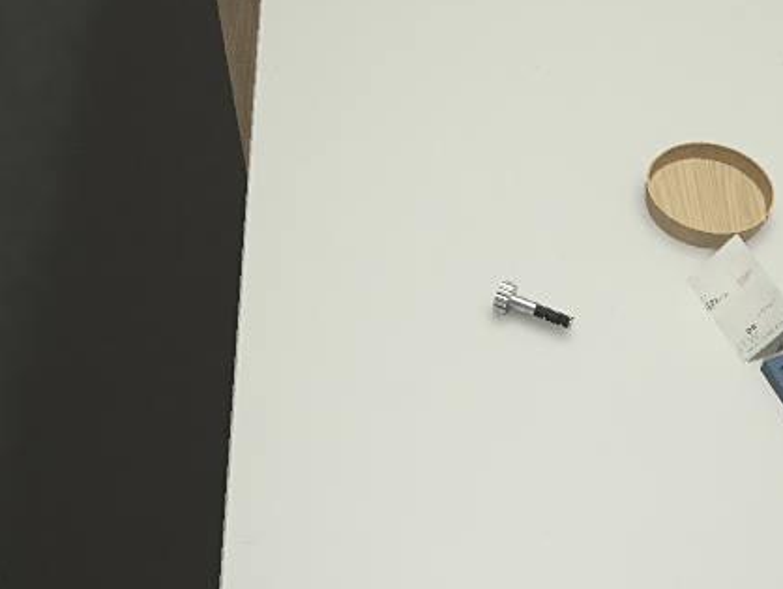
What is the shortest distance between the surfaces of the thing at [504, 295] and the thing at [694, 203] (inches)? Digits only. 5
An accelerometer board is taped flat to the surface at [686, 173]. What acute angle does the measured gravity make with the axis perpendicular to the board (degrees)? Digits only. 0
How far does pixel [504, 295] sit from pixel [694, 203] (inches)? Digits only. 8
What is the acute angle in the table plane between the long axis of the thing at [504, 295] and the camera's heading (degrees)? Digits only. 61
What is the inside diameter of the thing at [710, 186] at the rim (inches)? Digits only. 4
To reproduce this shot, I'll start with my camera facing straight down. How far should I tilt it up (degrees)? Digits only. 40
